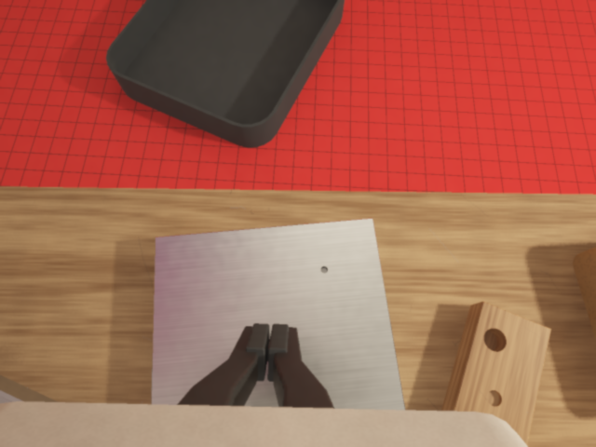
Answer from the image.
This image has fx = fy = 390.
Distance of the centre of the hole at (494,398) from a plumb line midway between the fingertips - 0.135 m
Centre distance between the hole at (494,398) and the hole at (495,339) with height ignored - 0.034 m
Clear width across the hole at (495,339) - 0.014 m
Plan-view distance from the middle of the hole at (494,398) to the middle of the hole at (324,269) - 0.128 m
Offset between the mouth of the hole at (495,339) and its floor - 0.012 m
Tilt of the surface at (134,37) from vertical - 0 degrees
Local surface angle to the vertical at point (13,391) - 1 degree
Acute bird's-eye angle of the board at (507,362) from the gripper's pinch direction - 68 degrees
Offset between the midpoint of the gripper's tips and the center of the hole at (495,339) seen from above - 0.138 m
